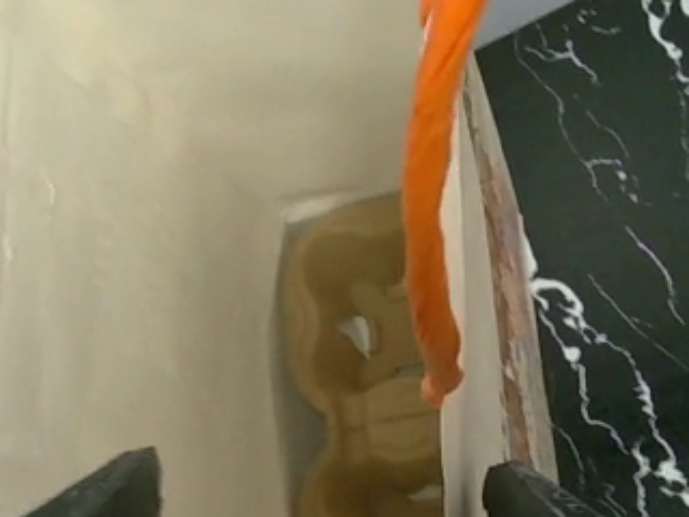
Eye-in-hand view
Question: What's the forward offset of the pulp cup carrier at 371,468 from the fingertips along the tool axis? Give it in m.
Answer: 0.13 m

Question: Please say distance from gripper finger tip until the paper bag at 138,274. Give it in m.
Answer: 0.15 m

Question: Should the end effector go left or right so it's aligned with the pulp cup carrier at 371,468?
Answer: right

